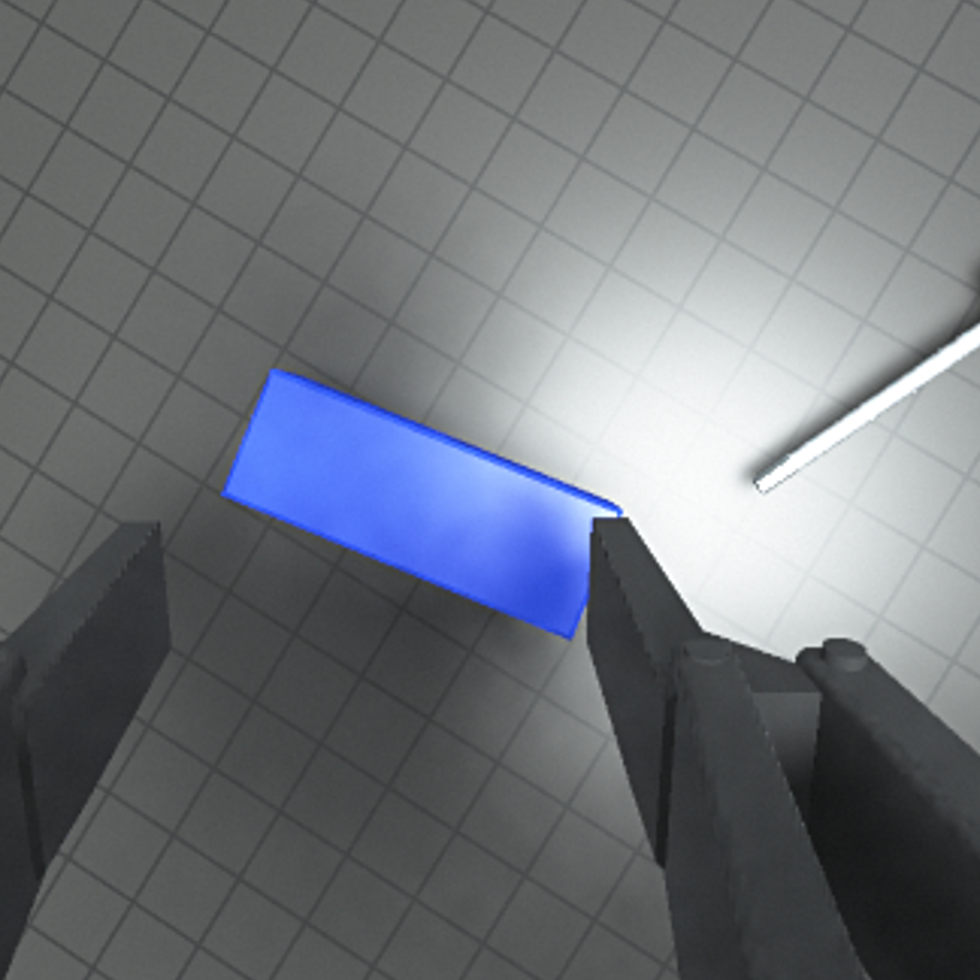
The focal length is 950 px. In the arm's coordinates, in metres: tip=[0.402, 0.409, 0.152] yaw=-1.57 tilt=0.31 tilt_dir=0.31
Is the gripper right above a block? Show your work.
Block: pixel (418, 500)
Where the gripper would land: (423, 540)
Error right in the image ≈ -0.001 m
Error up in the image ≈ 0.009 m
Image right, in the arm's axes = (cos(yaw), sin(yaw)) = (cos(-1.57), sin(-1.57)) = (0.001, -1.000)
Image up, in the arm's axes = (-sin(yaw), cos(yaw)) = (1.000, 0.001)
Move = error right · image right + error up · image up = -0.001 · (0.001, -1.000) + 0.009 · (1.000, 0.001) = (0.009, 0.001) m
Target = tip + move = (0.402, 0.409) + (0.009, 0.001) = (0.411, 0.410) m
Length of the move = √(0.009² + 0.001²) = 0.009 m
Lined up (within 0.02 m)? 0.009 < 0.02, so yes
